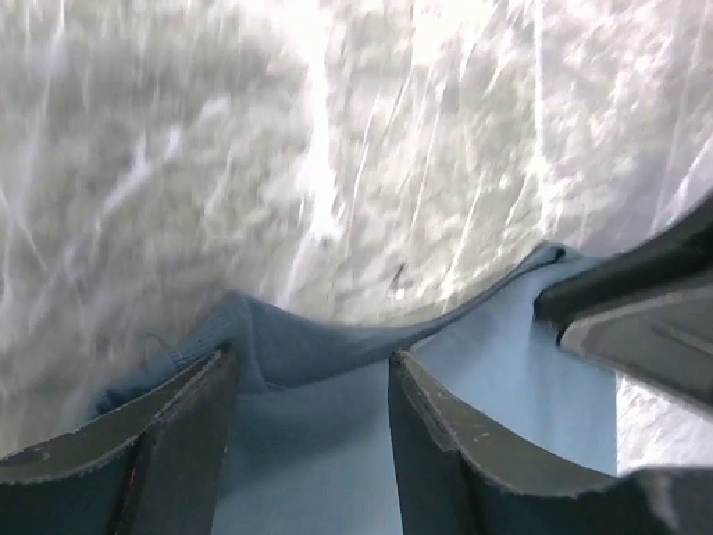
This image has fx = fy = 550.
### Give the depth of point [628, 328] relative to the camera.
about 214 millimeters

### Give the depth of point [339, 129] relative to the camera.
about 164 millimeters

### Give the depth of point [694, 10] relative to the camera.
about 298 millimeters

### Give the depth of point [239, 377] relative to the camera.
about 156 millimeters

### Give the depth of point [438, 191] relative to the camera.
about 196 millimeters

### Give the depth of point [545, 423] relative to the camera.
about 253 millimeters

